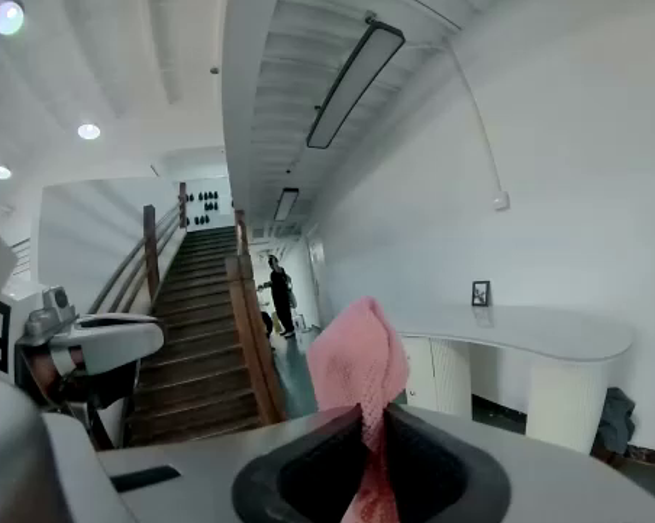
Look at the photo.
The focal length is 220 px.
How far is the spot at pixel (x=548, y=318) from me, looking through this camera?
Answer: I'd estimate 0.594m.
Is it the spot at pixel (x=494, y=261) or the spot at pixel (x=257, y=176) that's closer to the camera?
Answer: The spot at pixel (x=494, y=261) is the nearer one.
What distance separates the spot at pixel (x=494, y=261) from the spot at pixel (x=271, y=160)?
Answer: They're about 2.623m apart.
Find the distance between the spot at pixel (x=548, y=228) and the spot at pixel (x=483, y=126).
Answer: Close to 0.703m.
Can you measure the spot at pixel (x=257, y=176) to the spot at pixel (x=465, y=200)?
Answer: That's roughly 2.653m.
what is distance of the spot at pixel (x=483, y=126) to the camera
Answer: The spot at pixel (x=483, y=126) sits about 0.985m away.
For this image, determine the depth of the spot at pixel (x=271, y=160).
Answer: 2.657m.
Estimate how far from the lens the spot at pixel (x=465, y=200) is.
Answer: Its depth is about 1.166m.
